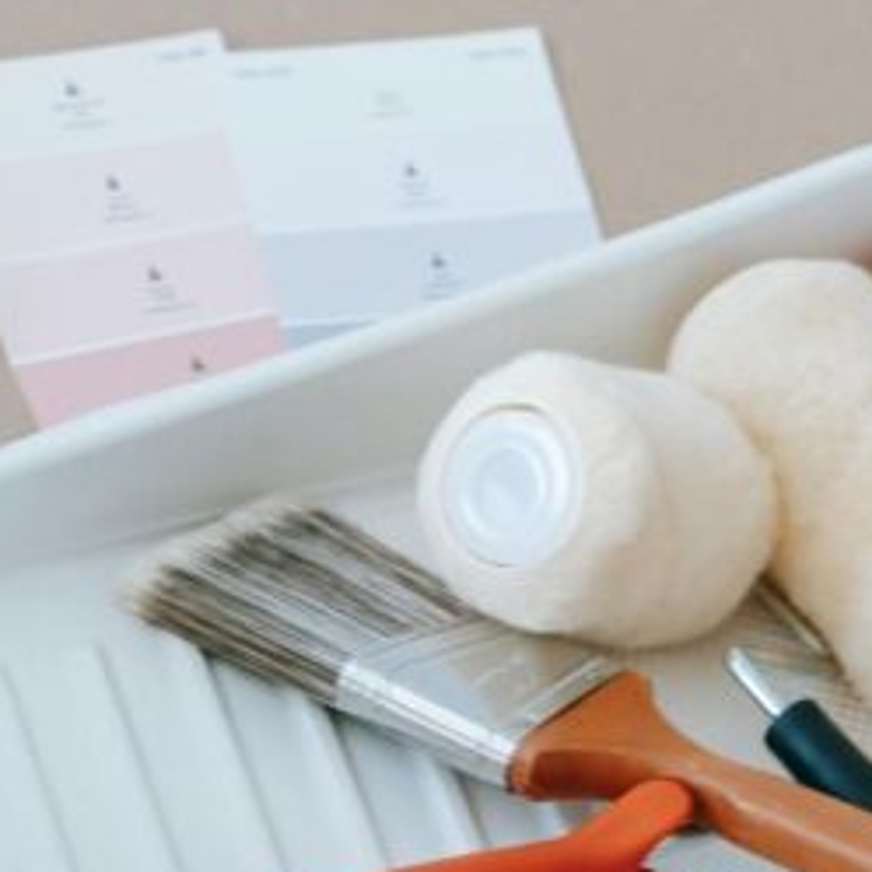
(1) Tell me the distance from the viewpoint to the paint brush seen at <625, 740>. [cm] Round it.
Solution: 121 centimetres
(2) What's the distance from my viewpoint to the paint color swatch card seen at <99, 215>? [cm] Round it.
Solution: 143 centimetres
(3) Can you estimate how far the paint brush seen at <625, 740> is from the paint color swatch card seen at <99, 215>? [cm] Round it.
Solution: 29 centimetres
